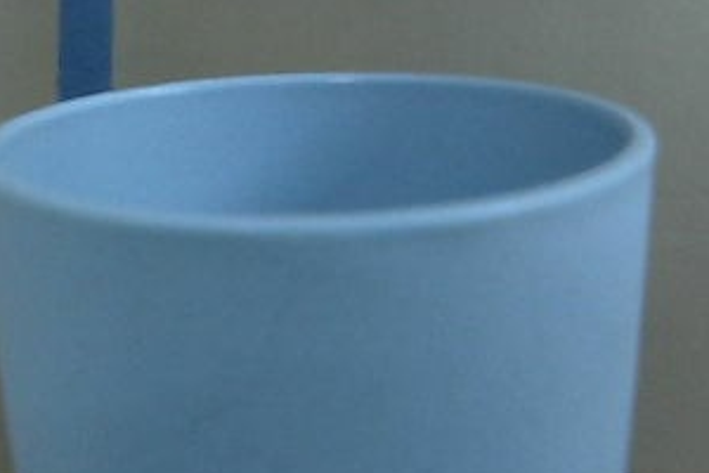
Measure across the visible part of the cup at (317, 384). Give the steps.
Real size ≈ 9.1 cm
Endpoints: (1, 384), (636, 384)
Size in pixels = 636 - 1 = 635 px
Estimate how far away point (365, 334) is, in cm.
13.0
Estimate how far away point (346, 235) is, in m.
0.131
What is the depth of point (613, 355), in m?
0.156
